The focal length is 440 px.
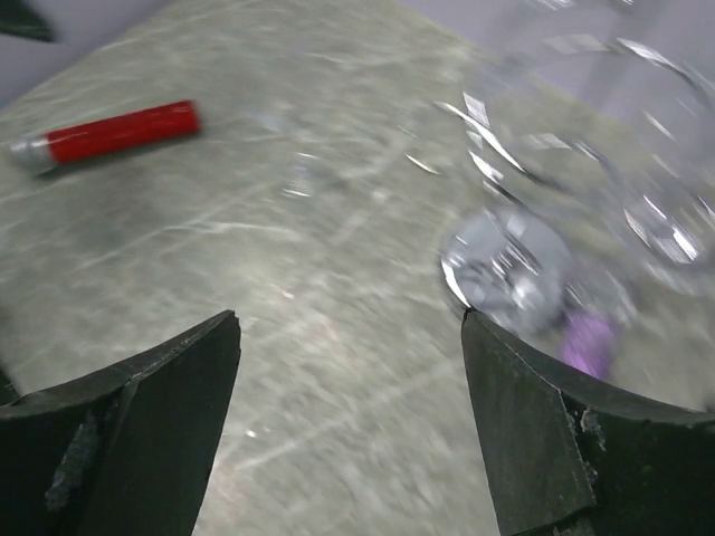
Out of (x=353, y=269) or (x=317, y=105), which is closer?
(x=353, y=269)

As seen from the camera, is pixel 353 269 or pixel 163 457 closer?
pixel 163 457

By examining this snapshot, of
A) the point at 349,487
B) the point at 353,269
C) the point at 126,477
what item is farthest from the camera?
the point at 353,269

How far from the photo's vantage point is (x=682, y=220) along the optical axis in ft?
1.63

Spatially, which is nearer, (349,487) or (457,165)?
(349,487)

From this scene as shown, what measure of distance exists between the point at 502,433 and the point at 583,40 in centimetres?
57.6

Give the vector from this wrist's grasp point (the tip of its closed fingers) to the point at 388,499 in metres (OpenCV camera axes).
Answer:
(0.025, 0.189, 0.237)

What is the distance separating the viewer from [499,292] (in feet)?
1.48

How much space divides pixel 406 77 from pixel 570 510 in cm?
61.6

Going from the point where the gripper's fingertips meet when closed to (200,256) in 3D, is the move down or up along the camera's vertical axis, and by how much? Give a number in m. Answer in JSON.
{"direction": "up", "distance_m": 0.029}

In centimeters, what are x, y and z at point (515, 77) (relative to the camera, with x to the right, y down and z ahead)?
(20.7, -25.9, 60.1)

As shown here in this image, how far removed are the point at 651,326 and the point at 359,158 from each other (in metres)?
0.38

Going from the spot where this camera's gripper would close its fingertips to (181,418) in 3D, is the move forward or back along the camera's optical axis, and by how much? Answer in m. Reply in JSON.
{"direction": "back", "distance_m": 0.047}

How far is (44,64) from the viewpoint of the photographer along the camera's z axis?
2.123 ft

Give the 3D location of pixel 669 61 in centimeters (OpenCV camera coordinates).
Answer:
(33.5, -22.4, 47.8)

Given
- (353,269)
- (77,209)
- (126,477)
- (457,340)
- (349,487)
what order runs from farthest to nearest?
(77,209)
(353,269)
(457,340)
(349,487)
(126,477)

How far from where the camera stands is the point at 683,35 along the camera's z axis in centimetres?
45.3

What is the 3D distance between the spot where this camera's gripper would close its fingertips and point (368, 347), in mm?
305

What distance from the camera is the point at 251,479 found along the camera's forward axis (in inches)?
15.67

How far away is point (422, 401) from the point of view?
422mm

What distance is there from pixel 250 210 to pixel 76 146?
233mm

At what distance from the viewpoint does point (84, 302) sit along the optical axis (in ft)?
1.58

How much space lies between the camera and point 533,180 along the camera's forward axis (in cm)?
52.7

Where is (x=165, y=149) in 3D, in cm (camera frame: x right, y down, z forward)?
(-26.1, -15.2, 57.0)

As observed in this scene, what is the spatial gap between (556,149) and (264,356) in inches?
16.88

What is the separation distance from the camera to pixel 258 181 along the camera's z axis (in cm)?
54.2

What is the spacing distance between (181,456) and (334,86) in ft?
1.91
